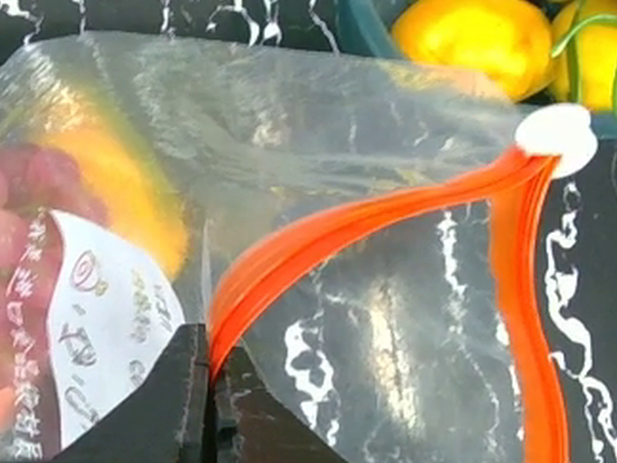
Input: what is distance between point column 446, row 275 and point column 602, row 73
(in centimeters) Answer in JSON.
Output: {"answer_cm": 13.3}
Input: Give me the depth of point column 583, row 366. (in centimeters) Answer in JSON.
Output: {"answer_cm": 46.1}
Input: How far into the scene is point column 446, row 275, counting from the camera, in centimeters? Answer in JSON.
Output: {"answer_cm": 43.1}
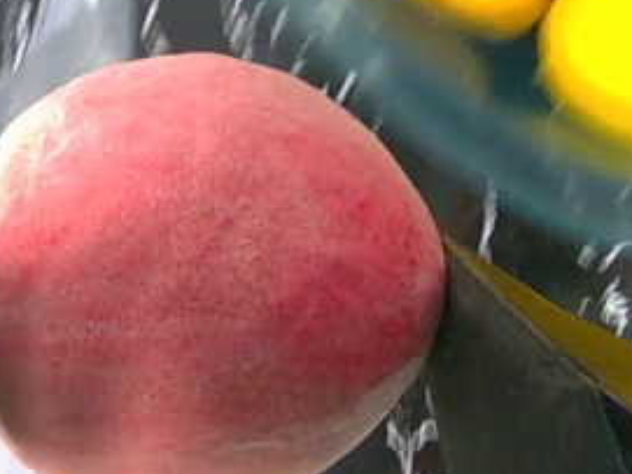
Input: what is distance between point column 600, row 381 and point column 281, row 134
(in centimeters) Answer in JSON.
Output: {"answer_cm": 5.4}
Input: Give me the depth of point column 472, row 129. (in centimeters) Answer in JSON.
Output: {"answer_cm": 31.4}
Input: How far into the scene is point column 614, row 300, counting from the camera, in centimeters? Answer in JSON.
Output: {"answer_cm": 29.2}
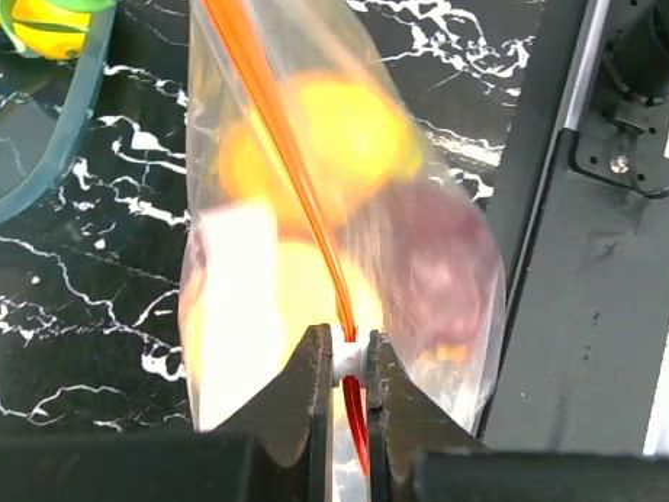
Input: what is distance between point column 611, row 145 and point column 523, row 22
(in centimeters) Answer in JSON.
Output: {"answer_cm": 12.2}
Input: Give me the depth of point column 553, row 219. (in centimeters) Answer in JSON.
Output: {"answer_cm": 42.4}
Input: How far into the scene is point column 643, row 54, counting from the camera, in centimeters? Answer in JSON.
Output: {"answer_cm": 39.8}
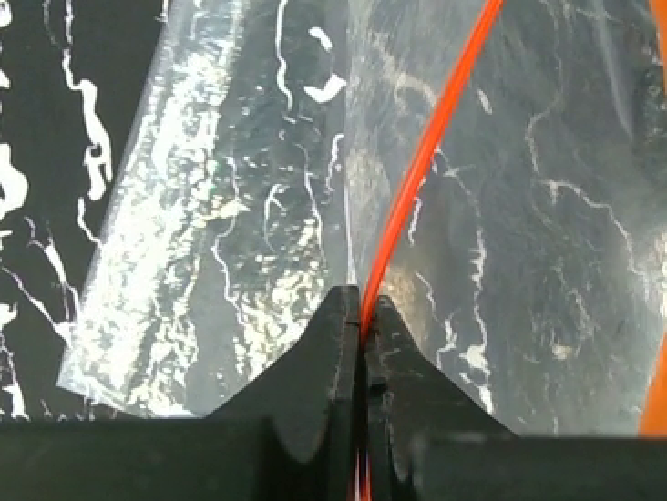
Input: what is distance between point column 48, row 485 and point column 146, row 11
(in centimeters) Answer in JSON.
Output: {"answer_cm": 29.7}
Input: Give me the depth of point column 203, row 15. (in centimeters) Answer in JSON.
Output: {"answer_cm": 29.3}
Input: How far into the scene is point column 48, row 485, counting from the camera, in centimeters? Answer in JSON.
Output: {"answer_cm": 3.4}
